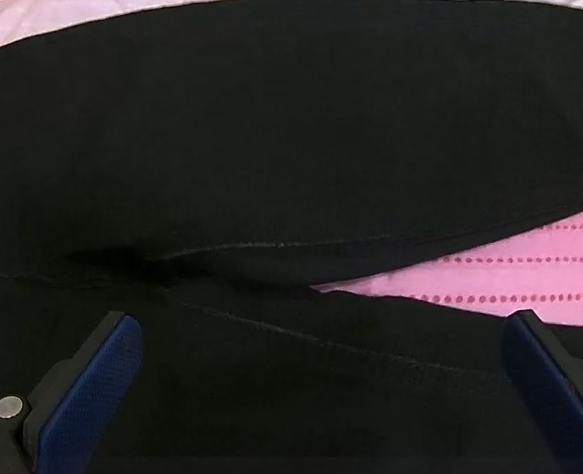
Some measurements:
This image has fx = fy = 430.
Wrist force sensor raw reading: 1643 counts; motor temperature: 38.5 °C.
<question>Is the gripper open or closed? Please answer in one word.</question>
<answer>Open</answer>
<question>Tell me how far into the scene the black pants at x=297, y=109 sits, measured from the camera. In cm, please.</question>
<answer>17.8 centimetres.</answer>
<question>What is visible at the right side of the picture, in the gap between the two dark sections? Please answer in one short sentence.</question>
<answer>It is a pink surface with rows of darker pink dots.</answer>
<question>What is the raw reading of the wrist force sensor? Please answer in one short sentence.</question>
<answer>The wrist force sensor's raw reading is 1643 counts.</answer>
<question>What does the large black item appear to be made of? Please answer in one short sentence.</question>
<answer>It appears to be made of woven fabric.</answer>
